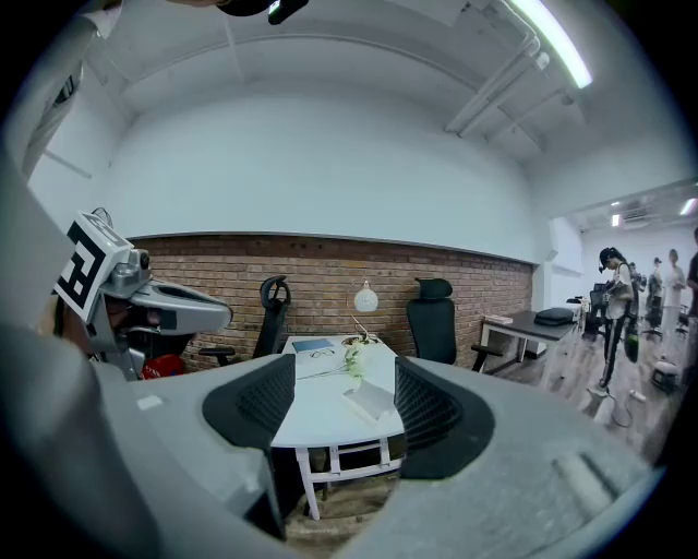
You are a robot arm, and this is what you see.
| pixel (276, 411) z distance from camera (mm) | 75 |
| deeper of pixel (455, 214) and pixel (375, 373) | pixel (455, 214) |
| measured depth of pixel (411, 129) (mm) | 1168 |
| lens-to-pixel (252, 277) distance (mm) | 1068 |
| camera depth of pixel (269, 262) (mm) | 1090 |
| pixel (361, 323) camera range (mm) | 1183 |
